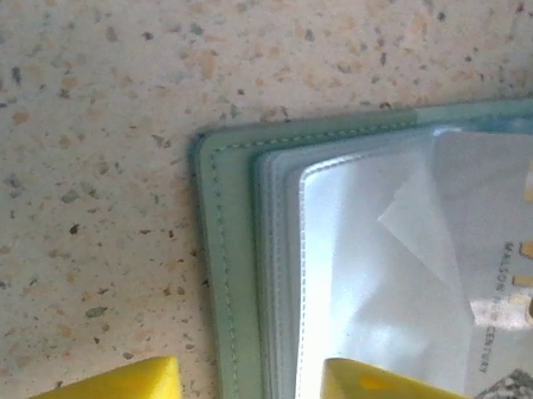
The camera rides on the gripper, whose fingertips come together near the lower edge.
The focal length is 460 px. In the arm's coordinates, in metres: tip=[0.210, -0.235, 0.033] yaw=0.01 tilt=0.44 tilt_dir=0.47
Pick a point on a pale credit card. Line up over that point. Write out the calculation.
Pale credit card: pixel (528, 271)
Where the gripper would land: (213, 325)
Gap right in the picture: about 0.078 m
Gap up in the picture: about 0.011 m
Picture right, in the arm's axes = (cos(yaw), sin(yaw)) = (cos(0.01), sin(0.01)) = (1.000, 0.010)
Picture up, in the arm's axes = (-sin(yaw), cos(yaw)) = (-0.010, 1.000)
Move = gap right * picture right + gap up * picture up = 0.078 * (1.000, 0.010) + 0.011 * (-0.010, 1.000) = (0.078, 0.012) m
Target = tip + move = (0.210, -0.235) + (0.078, 0.012) = (0.288, -0.223) m
Distance to move = sqrt(0.078^2 + 0.012^2) = 0.079 m
Lined up before moving (within 0.02 m)? 0.079 >= 0.02, so no
